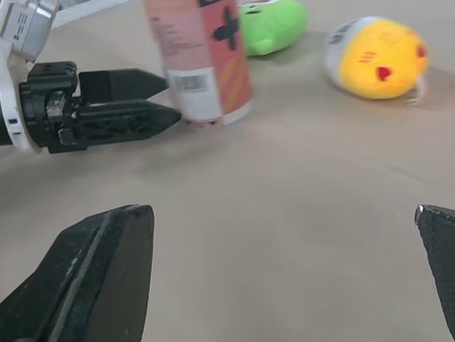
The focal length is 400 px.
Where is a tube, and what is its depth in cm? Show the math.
Pixel: (191, 29)
Edges: (154, 35), (238, 20)
Size in the image = √((238 - 154)² + (35 - 20)²) = 85 px
Real size ≈ 6.2 cm
Depth = focal length × real size / size in the image = 400 × 6.2 / 85 = 29.2 cm
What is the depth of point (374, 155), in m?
0.26
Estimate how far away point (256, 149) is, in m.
0.28
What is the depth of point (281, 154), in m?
0.28
